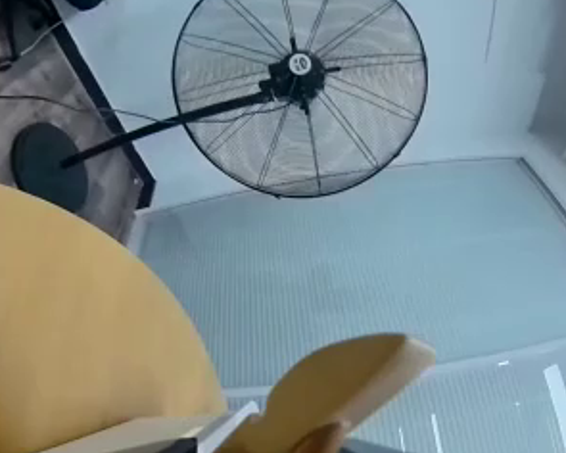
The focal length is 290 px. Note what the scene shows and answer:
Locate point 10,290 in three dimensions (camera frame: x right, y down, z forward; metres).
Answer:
(-0.191, 0.035, 0.150)

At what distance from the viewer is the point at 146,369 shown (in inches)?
11.51

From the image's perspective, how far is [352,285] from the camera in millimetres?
1078

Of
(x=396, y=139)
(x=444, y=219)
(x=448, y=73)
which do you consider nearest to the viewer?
(x=396, y=139)

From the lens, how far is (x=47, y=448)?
0.13 m

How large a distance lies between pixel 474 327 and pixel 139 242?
155.8 centimetres

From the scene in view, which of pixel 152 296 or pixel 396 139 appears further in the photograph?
pixel 396 139

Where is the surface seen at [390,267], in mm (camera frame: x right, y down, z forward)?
(423, 151, 1109)

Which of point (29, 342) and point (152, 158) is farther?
point (152, 158)

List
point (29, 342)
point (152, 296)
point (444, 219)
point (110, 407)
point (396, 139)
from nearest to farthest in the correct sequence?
point (29, 342), point (110, 407), point (152, 296), point (396, 139), point (444, 219)

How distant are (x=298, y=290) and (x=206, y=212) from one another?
685mm

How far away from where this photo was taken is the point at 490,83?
1413 millimetres

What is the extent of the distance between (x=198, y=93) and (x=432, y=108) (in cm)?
124.7

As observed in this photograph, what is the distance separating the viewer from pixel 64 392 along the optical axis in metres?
0.17

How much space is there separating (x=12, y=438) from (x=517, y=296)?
1.37 meters

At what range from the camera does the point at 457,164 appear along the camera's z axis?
1475 millimetres

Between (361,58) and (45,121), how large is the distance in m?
1.19

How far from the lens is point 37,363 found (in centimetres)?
15.2

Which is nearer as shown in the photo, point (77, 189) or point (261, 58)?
point (261, 58)

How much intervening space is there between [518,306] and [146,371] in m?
1.24

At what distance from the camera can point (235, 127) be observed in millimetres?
911

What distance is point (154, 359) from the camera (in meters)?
0.32

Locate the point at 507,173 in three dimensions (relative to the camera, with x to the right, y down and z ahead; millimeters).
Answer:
(1190, -330, 1395)
